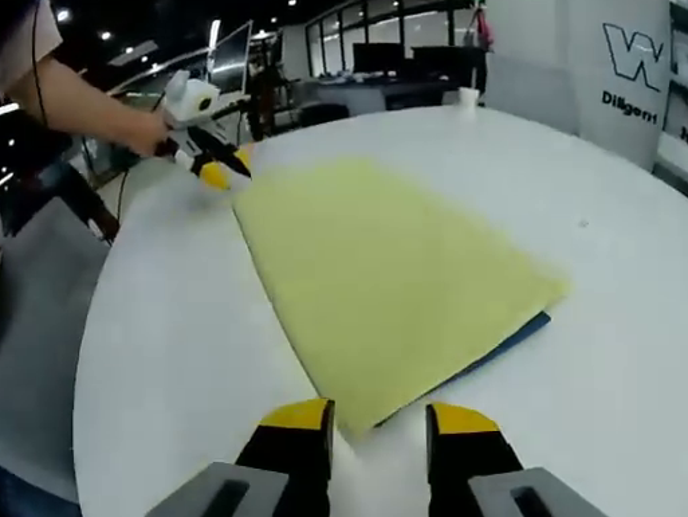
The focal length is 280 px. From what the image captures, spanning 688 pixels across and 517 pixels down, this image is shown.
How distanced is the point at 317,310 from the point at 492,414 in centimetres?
13.9

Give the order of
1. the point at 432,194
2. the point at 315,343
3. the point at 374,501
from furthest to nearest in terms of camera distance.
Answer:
the point at 432,194, the point at 315,343, the point at 374,501

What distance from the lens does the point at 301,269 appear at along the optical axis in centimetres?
24.8

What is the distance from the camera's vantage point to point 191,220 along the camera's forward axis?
380mm

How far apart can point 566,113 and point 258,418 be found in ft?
4.544

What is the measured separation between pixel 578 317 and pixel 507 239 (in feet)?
0.356

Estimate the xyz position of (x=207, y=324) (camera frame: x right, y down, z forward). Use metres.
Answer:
(-0.116, 0.053, 0.215)

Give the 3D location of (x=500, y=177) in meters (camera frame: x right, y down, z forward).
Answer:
(0.227, -0.122, 0.361)

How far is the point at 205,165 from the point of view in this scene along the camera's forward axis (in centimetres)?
35.6

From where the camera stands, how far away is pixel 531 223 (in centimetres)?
26.4

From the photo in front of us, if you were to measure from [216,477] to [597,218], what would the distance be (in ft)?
1.425

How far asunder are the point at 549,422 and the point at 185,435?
226 mm

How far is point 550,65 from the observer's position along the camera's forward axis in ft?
4.676

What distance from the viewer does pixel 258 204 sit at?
0.363m

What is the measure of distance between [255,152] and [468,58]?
2397 mm

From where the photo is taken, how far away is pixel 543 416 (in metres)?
0.116

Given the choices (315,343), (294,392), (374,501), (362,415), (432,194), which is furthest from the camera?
(432,194)

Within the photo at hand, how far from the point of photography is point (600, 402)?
4.23 inches

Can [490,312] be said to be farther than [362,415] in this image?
Yes

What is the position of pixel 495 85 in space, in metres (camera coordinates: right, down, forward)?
(0.577, -0.706, 0.862)

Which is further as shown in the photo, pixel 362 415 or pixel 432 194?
pixel 432 194

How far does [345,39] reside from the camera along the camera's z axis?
4413 millimetres

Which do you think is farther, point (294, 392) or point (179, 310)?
point (179, 310)
